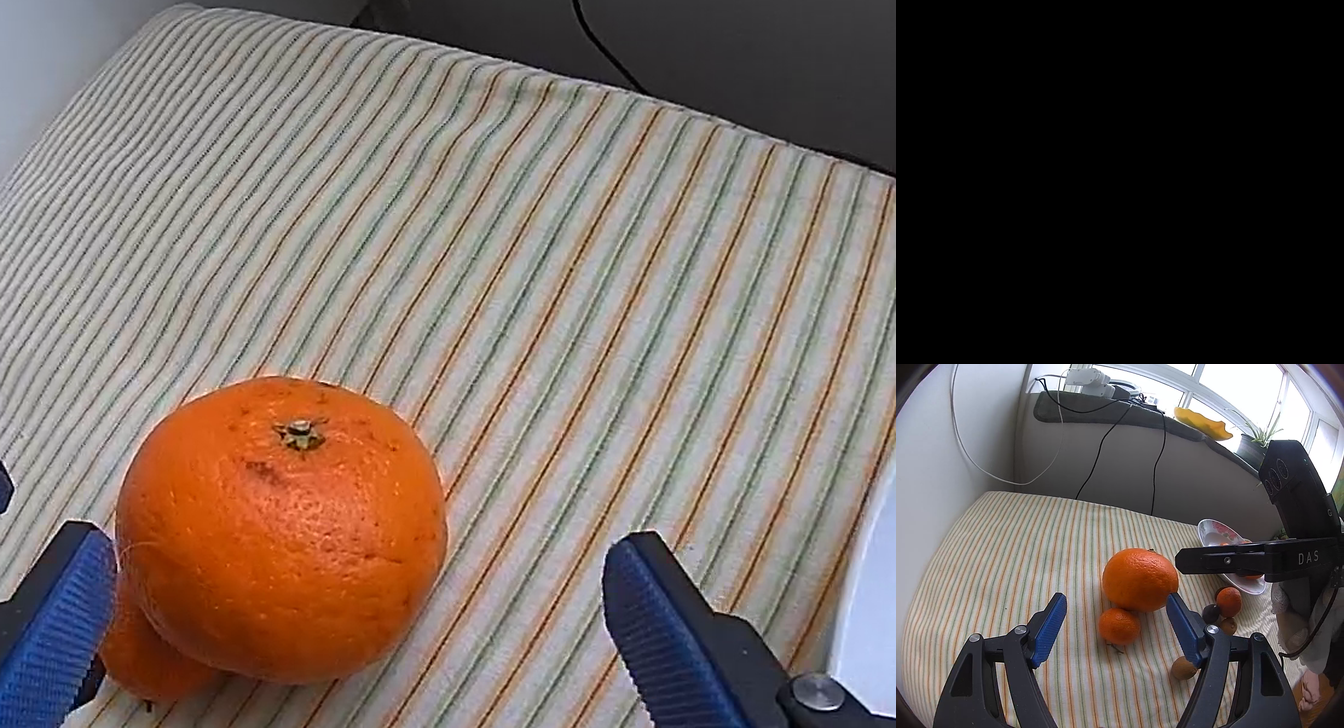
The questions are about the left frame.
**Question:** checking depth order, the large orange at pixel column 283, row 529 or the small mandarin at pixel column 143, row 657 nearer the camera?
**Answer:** large orange

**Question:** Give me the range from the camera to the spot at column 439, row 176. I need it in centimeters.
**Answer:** 22.7

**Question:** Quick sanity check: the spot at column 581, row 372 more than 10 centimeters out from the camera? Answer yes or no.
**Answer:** Yes.

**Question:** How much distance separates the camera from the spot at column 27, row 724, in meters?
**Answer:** 0.070

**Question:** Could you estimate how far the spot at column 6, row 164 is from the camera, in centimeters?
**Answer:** 31.8

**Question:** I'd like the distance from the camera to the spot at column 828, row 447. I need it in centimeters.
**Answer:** 16.0

